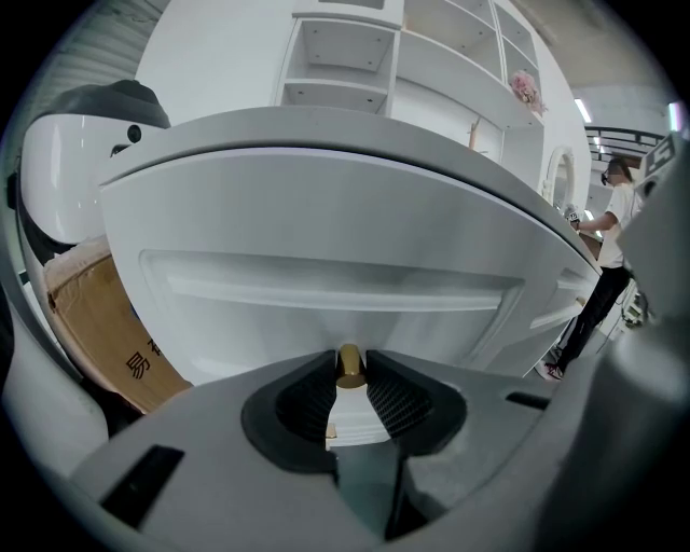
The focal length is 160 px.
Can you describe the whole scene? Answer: A wide, fisheye view shows a gripper in front of a white piece of furniture with panelled fronts, and white shelves rise behind it. A cardboard box is on the left, and a person in a white top and dark trousers stands on the right. Pink flowers sit near the shelves, and bright ceiling lights are visible at the upper right.
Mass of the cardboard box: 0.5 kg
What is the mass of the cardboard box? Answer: The mass of the cardboard box is 0.5 kg.
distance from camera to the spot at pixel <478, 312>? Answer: 114mm
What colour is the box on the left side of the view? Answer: Brown.
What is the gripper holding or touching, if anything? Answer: The gripper's jaws are around a small brass-coloured knob on the front of the white furniture.
